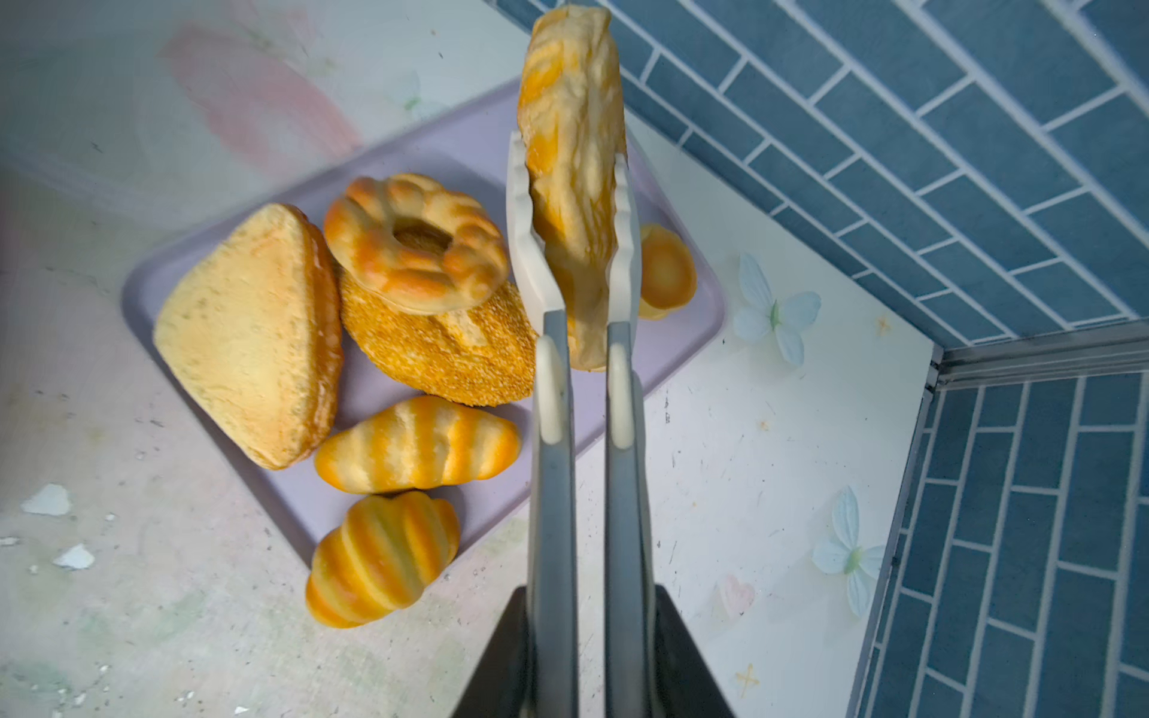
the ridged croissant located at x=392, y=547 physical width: 6.2 cm
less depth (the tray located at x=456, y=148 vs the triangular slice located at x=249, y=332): the triangular slice
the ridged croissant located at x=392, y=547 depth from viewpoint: 24.0 cm
